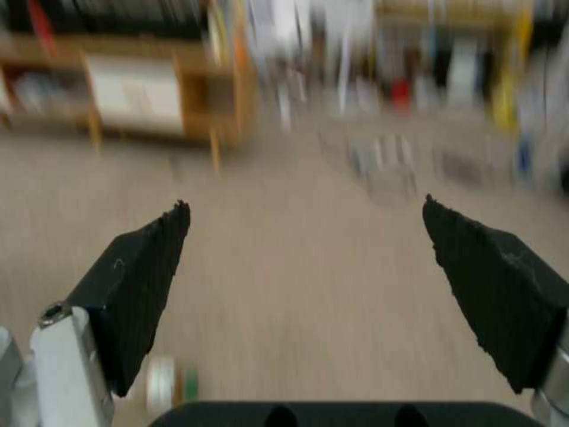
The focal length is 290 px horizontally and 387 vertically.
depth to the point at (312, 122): 2070 mm
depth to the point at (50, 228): 940 mm
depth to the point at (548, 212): 1191 mm
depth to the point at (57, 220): 983 mm
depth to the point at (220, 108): 1532 mm
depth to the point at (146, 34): 1500 mm
